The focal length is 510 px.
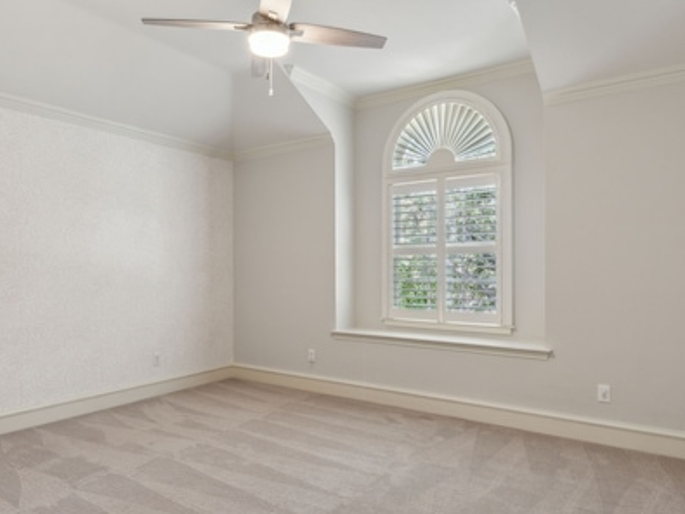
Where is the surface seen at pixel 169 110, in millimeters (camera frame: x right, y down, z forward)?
(-1582, -1328, 4549)

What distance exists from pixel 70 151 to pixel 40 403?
2.06m

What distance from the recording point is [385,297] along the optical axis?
16.3 ft

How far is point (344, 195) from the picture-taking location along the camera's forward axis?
16.6 ft

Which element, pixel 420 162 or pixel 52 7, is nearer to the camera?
pixel 52 7

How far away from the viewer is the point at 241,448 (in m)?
3.42

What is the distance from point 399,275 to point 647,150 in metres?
2.22

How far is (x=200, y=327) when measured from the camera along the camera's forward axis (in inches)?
207

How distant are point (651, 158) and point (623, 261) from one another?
0.69 meters

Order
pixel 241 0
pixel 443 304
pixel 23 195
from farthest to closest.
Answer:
1. pixel 443 304
2. pixel 23 195
3. pixel 241 0

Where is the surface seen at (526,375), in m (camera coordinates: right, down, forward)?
(1.38, 0.90, 3.93)

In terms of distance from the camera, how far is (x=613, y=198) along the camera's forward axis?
3.64 metres

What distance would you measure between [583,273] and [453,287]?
1.16 metres

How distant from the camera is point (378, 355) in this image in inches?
183

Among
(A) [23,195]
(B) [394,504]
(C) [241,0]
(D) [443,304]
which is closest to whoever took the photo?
(B) [394,504]

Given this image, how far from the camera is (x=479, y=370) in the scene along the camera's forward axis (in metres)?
4.13

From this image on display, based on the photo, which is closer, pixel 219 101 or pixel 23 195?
pixel 23 195

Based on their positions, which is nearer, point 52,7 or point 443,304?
point 52,7

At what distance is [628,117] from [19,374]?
479 cm

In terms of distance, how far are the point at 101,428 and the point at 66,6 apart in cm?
302

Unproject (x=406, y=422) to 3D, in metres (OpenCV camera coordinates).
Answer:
(0.50, 1.31, 4.06)

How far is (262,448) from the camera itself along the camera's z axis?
135 inches

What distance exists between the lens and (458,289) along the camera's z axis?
4.62m
